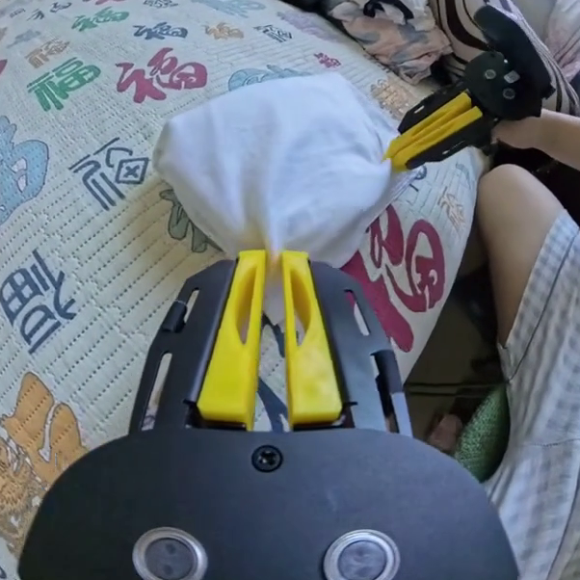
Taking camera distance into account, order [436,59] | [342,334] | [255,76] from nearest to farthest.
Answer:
[342,334] < [255,76] < [436,59]

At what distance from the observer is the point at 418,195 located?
1.005 ft

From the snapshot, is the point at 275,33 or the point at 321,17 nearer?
the point at 275,33

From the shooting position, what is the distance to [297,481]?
0.158 feet

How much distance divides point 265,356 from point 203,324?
130 millimetres

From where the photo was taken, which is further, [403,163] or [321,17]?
[321,17]

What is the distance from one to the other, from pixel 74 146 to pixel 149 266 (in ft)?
0.520

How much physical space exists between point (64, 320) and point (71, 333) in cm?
1.2

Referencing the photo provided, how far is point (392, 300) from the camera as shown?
0.256 metres

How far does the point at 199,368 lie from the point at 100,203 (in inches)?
7.94

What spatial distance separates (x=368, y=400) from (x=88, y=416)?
0.634ft

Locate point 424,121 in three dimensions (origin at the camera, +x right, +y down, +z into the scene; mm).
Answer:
(127, -148, 198)

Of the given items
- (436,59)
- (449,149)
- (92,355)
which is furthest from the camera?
(436,59)

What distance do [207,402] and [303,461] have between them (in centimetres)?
2.9

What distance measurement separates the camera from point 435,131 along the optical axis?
0.626 ft

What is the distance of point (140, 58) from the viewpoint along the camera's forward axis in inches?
9.22

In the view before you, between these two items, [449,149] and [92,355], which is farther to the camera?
[449,149]

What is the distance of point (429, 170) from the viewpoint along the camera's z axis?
1.100 ft

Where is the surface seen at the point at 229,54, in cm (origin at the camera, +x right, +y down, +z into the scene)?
(-8.4, -33.4, 28.4)

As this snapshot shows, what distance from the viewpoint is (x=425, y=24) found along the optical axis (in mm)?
367

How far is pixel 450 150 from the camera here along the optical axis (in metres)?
0.192

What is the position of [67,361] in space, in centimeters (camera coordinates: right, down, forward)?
(-15.9, 5.9, 15.5)

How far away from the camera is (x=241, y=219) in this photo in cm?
16.5
